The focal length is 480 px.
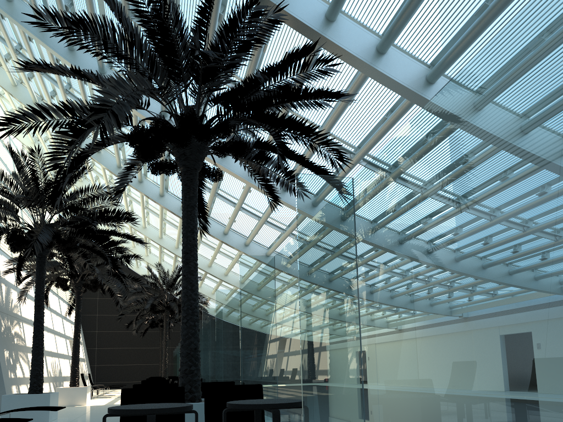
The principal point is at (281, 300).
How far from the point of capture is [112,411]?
147 inches

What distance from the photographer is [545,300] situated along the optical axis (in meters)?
2.04

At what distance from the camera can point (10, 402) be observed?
10755 millimetres

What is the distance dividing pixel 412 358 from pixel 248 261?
3.95 meters

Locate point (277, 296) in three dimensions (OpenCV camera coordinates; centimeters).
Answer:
(-6, -4, 661)

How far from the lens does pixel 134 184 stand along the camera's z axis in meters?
18.6

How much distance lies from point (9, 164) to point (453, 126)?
962 inches

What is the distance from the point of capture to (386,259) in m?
3.46

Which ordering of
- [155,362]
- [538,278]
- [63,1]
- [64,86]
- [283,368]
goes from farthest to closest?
[155,362] → [64,86] → [63,1] → [283,368] → [538,278]

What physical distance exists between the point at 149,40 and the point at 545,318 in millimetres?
6894

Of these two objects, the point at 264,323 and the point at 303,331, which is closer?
the point at 303,331

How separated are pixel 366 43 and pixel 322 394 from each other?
6.39 m

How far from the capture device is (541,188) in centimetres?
206

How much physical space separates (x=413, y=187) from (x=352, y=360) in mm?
1446

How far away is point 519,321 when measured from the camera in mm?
2178

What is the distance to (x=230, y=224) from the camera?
1794 cm

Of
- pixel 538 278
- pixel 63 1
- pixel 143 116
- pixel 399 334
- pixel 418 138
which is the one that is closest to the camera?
pixel 538 278

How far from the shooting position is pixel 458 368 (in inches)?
103

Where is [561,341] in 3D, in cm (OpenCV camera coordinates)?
(114, 17, 195)

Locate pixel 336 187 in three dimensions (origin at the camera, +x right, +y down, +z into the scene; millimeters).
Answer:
(460, -951, 4032)

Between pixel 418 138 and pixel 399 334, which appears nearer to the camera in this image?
pixel 418 138

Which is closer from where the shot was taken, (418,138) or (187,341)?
(418,138)

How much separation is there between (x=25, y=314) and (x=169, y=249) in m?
7.79
